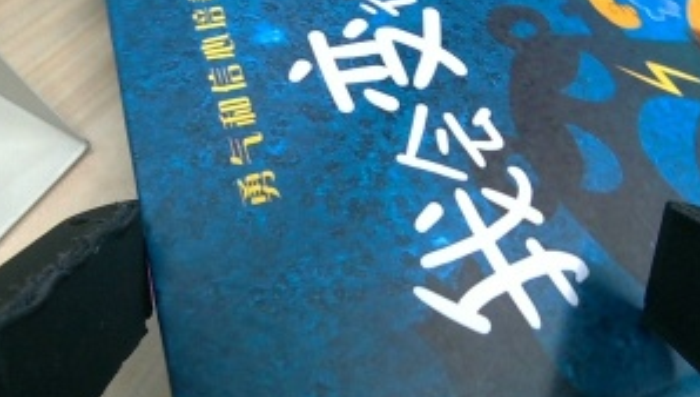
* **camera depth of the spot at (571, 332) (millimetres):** 88
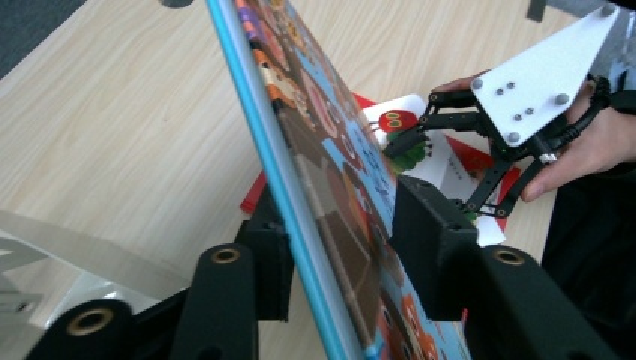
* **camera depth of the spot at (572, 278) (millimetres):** 392
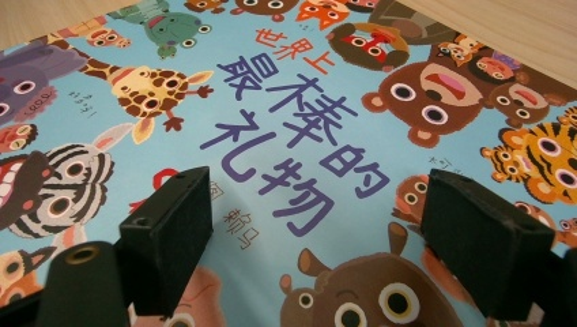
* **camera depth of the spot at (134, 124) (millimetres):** 128
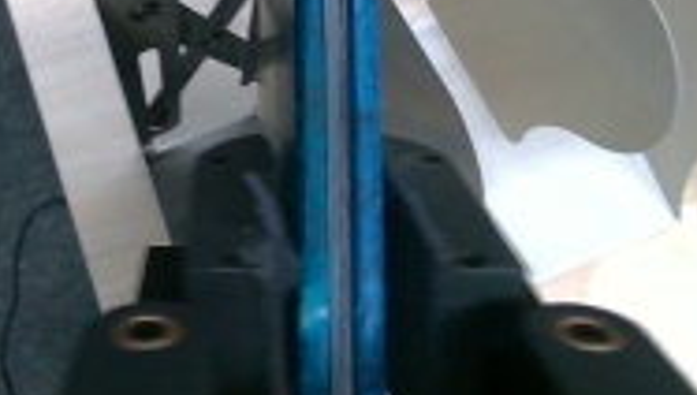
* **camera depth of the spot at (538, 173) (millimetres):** 396
